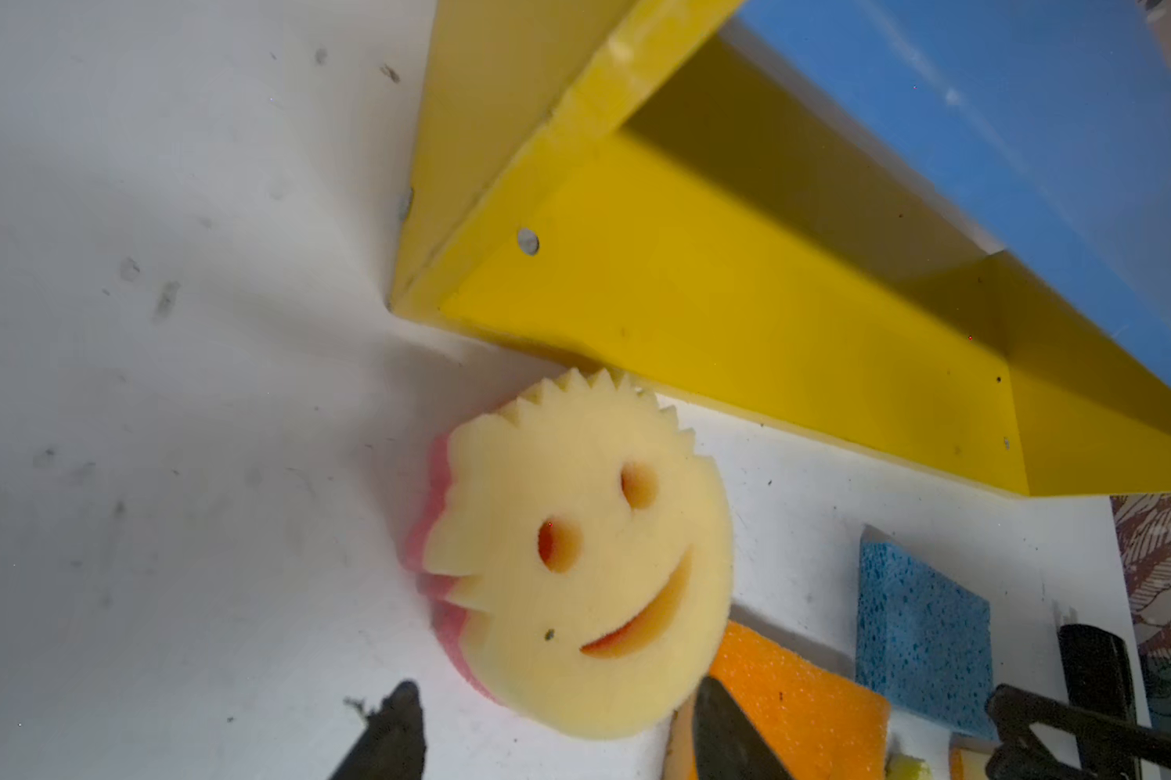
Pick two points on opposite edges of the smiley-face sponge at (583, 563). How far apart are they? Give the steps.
Actual size: about 10.2 cm
Opposite edges: (499, 409), (666, 714)
Size in the image = sqrt((666 - 499)^2 + (714 - 409)^2) = 348 px
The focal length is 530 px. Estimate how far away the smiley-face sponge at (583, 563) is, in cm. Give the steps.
Distance = focal length * actual size / size in the image = 530 * 10.2 / 348 = 15.5 cm
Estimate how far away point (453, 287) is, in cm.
15.5
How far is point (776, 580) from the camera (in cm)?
25.9
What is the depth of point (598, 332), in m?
0.209
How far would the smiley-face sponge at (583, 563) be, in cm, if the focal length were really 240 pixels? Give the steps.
Distance = focal length * actual size / size in the image = 240 * 10.2 / 348 = 7.0 cm
